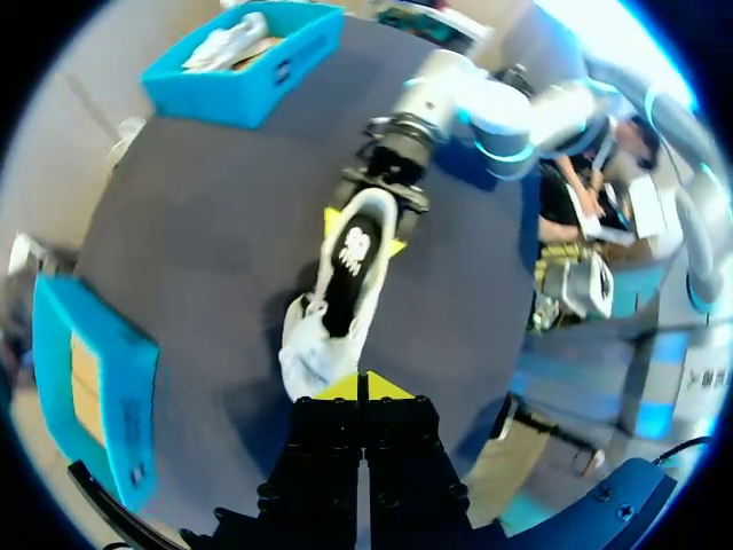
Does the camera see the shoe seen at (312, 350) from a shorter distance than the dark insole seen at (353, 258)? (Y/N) Y
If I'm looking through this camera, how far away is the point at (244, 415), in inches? Around 11.8 inches.
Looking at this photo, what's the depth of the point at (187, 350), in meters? Roughly 0.291 meters from the viewpoint.
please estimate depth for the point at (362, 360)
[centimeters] It's roughly 34.8 centimeters from the lens.
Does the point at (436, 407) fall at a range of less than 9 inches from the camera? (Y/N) N
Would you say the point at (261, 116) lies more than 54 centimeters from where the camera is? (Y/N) N
